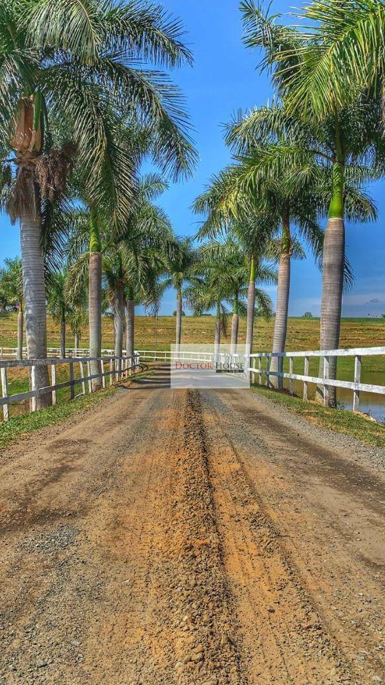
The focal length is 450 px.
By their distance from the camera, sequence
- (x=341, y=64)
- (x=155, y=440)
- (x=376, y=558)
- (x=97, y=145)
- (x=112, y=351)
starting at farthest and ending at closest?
(x=112, y=351) > (x=97, y=145) > (x=341, y=64) > (x=155, y=440) > (x=376, y=558)

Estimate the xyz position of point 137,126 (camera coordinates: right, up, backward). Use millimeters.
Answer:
(-1634, 6405, -13246)

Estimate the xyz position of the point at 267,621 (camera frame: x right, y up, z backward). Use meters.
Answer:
(0.36, -1.34, -2.12)

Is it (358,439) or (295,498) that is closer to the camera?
(295,498)

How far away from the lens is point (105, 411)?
939cm

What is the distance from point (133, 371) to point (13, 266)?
2182 cm

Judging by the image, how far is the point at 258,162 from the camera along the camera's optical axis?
511 inches

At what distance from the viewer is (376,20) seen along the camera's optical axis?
303 inches

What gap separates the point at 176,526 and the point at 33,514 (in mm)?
1190

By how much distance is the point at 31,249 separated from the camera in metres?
10.9

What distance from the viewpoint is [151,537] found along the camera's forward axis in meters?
3.04

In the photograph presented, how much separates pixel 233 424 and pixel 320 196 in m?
12.0

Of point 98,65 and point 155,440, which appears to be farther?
point 98,65

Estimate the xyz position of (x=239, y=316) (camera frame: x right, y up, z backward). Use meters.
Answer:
(4.46, 2.44, -42.08)

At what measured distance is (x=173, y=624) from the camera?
6.87 feet

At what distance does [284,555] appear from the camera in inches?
109

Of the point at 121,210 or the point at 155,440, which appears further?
the point at 121,210

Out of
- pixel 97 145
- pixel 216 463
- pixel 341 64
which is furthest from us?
pixel 97 145

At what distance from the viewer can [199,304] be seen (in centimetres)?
4050

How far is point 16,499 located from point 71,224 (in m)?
13.1

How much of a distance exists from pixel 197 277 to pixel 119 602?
37527 millimetres

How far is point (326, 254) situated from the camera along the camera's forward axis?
12.2 m

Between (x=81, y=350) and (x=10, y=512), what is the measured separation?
4427 cm
